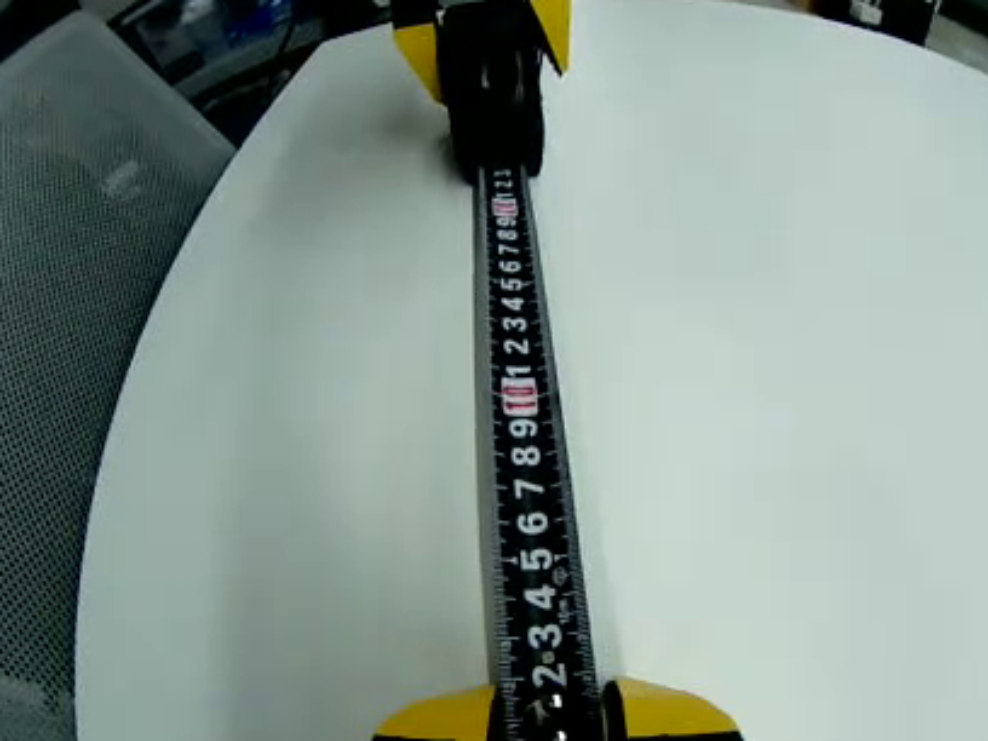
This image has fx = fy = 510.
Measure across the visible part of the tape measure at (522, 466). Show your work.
Physical size ≈ 2.3 cm
Edges: (486, 470), (568, 462)
Size in the image = √((568 - 486)² + (470 - 462)²) = 82 px
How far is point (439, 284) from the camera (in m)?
0.20
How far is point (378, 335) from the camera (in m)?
0.18
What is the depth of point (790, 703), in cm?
12.1
